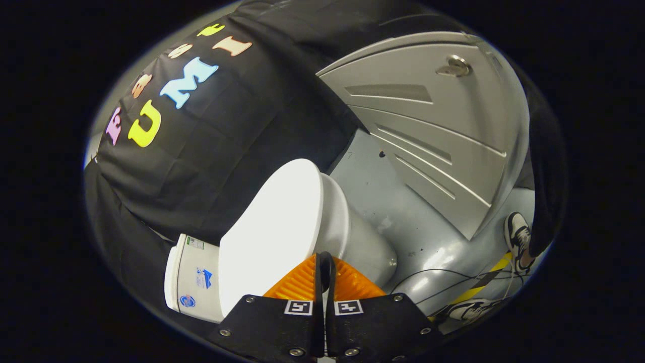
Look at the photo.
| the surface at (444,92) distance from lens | 9 centimetres |
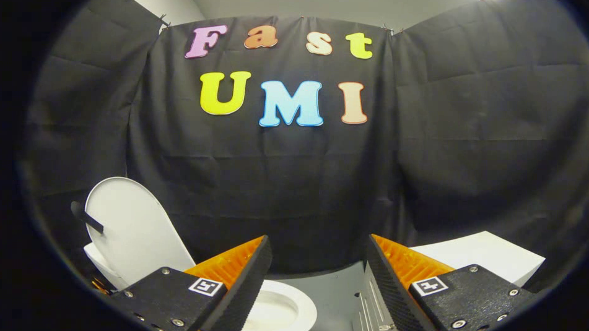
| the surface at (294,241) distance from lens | 113 centimetres |
